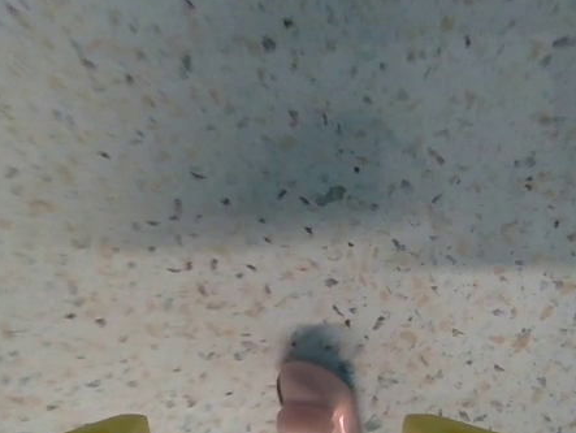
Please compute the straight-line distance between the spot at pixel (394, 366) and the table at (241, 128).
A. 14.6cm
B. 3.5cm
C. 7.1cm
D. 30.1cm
C. 7.1cm
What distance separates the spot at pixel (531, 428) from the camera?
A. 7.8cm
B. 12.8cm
B. 12.8cm
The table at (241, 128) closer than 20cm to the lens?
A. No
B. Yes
B. Yes
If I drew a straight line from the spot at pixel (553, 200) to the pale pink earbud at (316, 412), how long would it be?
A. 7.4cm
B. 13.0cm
A. 7.4cm
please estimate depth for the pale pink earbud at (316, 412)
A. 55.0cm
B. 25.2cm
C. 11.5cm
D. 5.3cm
C. 11.5cm
